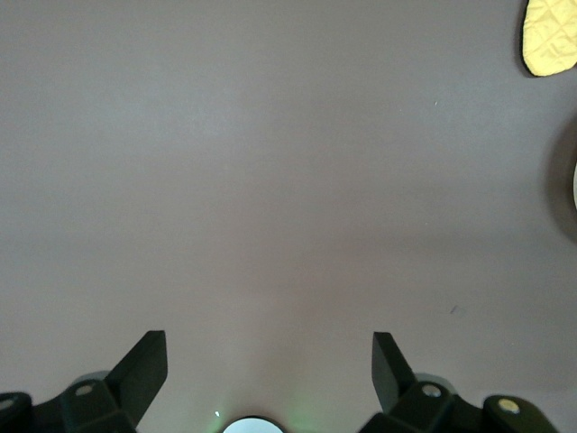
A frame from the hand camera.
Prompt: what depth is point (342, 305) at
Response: The camera is 660 mm from point (342, 305).

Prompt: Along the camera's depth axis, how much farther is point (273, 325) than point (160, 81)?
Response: 90 mm behind.

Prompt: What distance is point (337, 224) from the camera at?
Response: It's about 627 mm away.

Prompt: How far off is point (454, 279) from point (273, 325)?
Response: About 351 mm.

